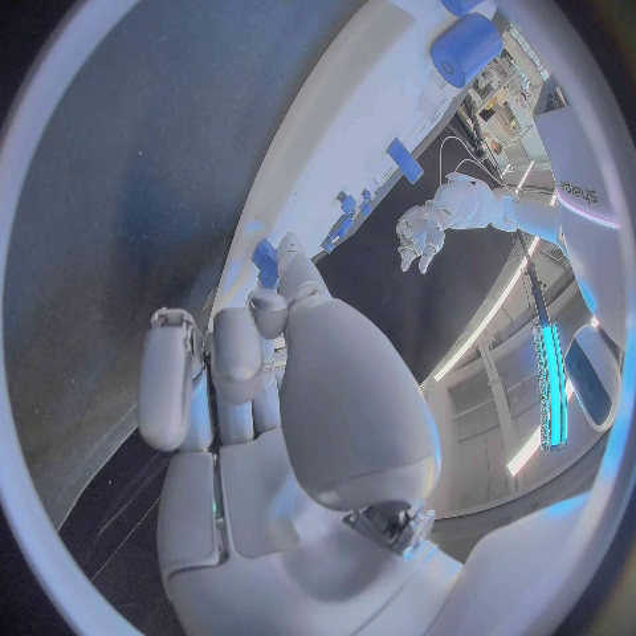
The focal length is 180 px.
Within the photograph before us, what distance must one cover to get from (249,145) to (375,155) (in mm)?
116

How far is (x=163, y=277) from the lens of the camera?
6.8cm

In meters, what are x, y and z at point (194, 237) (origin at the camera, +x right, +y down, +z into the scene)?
(-0.055, -0.030, 0.070)

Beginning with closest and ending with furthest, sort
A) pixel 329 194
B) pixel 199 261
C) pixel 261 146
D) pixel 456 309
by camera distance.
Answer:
pixel 261 146 → pixel 199 261 → pixel 329 194 → pixel 456 309

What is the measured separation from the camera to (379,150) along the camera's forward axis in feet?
0.39

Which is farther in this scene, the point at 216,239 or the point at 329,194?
the point at 329,194

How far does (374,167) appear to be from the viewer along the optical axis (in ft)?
0.48

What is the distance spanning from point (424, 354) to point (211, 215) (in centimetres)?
155.8

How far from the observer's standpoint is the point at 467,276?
40.97 inches

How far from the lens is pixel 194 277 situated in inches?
3.54

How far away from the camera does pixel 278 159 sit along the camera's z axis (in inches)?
2.71

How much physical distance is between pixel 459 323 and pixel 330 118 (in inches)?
63.01

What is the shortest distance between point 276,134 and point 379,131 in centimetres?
7.6

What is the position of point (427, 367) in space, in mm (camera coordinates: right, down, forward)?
(970, 337, 1290)

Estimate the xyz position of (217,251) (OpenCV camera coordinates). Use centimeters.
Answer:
(-5.5, -3.1, 9.4)

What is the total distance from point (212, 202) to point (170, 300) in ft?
0.17

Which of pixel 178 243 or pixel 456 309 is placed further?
pixel 456 309

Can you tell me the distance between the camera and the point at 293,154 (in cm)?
6.7

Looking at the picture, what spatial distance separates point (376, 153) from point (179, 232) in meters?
0.15

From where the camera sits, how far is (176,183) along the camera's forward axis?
1.74 inches

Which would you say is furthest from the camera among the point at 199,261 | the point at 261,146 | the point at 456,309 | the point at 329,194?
the point at 456,309

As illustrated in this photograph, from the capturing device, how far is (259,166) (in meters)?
0.07

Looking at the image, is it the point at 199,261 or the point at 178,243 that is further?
the point at 199,261
